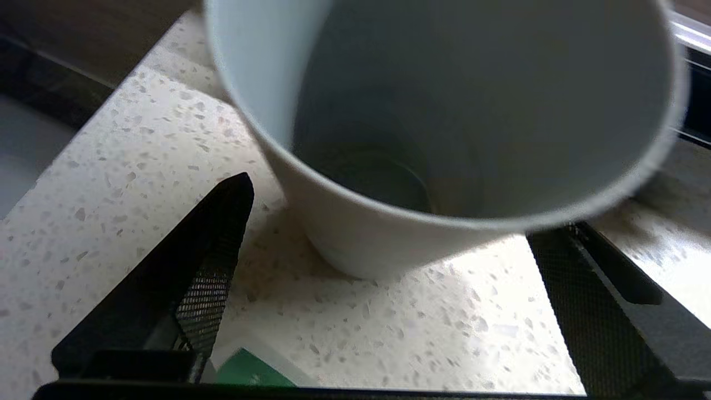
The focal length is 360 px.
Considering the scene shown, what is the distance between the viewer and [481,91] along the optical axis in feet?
0.332

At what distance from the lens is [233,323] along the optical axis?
0.468 ft

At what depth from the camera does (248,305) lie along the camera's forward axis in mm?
145

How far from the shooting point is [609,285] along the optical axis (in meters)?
0.075

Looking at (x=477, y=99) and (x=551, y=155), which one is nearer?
(x=551, y=155)

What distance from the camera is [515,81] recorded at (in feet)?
0.296

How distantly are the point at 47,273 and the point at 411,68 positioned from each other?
16.0 centimetres

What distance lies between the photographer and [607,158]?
0.062 meters

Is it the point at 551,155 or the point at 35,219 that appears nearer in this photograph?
the point at 551,155

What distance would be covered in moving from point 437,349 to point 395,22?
120 millimetres

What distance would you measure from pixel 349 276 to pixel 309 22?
0.324ft

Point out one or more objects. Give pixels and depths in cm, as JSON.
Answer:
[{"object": "counter", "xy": [445, 328], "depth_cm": 15.0}, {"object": "pale grey cup", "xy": [445, 111], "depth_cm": 11.8}, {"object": "green accent", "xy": [249, 370], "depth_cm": 11.0}]

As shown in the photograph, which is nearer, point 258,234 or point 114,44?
point 258,234

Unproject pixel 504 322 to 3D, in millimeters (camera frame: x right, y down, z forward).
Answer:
(62, 49, 152)

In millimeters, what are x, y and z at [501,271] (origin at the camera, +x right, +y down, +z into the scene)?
(63, 29, 159)

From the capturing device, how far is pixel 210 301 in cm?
8.0

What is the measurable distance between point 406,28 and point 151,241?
5.07 inches

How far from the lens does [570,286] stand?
8.7 centimetres
